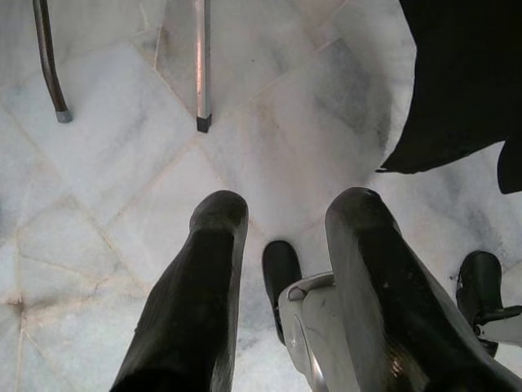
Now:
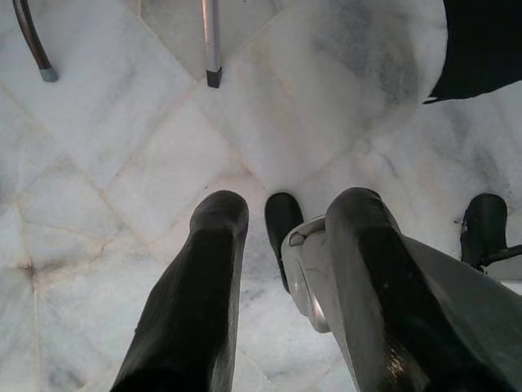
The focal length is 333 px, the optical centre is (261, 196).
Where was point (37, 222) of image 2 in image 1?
[33, 257]
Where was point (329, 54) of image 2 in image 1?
[329, 111]
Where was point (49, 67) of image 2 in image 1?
[65, 110]
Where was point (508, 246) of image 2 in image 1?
[504, 306]
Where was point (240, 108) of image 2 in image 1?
[243, 156]
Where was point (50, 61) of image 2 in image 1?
[66, 104]
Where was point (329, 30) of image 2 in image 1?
[331, 90]
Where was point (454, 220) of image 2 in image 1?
[450, 276]
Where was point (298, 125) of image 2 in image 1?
[298, 175]
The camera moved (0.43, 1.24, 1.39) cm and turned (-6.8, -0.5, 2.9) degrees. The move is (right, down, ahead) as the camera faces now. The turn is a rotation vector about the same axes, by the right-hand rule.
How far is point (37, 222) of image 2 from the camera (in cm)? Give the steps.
In image 1: (33, 257)
Lens distortion: small
With the camera's turn undone = (33, 257) rotated by (6.8, 0.5, -2.9) degrees = (43, 228)
Shift in x = 43 - 37 = 6 px, too small to triangulate
Depth: about 62.8 cm
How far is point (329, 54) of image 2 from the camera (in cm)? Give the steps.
In image 1: (329, 111)
Lens distortion: small
With the camera's turn undone = (329, 111) rotated by (6.8, 0.5, -2.9) degrees = (329, 64)
Shift in y = 64 - 54 = 10 px
Pixels from centre = 64 - 196 = -132 px
Depth = (focal length * move down - pixels from centre * move ahead) / shift = (333 * 1.24 - (-132) * 1.39) / 10 = (412.92 - (-183.48)) / 10 = 596.4 / 10 = 59.6 cm
